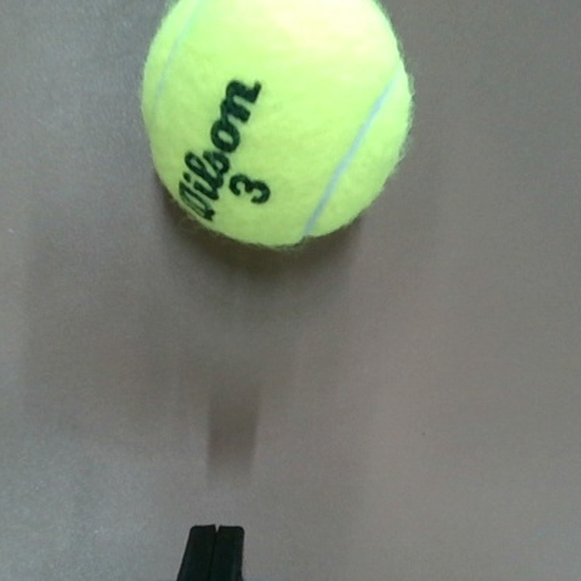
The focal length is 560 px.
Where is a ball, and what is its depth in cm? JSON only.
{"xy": [276, 120], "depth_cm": 11.8}
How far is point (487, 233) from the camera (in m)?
0.194
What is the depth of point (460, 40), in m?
0.183
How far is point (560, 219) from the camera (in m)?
0.198
